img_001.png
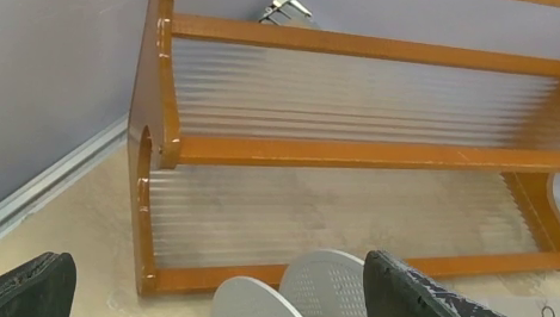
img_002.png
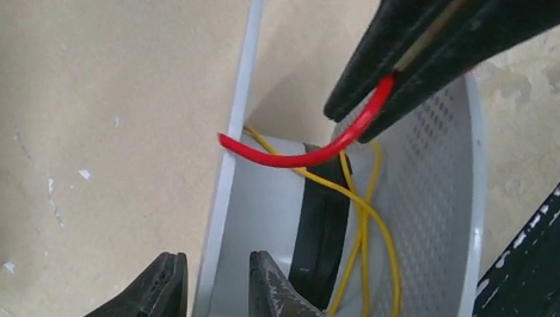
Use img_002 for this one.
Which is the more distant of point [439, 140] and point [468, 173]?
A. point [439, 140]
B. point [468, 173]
A
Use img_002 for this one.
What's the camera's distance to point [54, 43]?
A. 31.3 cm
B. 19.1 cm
A
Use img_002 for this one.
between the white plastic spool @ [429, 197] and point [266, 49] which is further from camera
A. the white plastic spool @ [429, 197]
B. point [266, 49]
B
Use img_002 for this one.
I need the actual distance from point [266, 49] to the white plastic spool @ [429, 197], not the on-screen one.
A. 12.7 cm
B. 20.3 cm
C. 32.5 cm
B
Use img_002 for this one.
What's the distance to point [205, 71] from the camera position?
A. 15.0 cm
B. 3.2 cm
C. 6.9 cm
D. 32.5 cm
D
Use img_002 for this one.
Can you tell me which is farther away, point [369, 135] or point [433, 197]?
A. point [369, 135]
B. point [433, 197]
B
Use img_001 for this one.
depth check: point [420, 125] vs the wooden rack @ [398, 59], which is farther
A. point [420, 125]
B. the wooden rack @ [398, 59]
A
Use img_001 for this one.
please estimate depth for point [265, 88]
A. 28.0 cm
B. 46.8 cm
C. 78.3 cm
B
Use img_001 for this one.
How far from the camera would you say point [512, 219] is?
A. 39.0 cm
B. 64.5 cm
B
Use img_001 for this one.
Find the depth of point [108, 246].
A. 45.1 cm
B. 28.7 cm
A
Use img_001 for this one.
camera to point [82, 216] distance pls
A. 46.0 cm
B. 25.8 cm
A
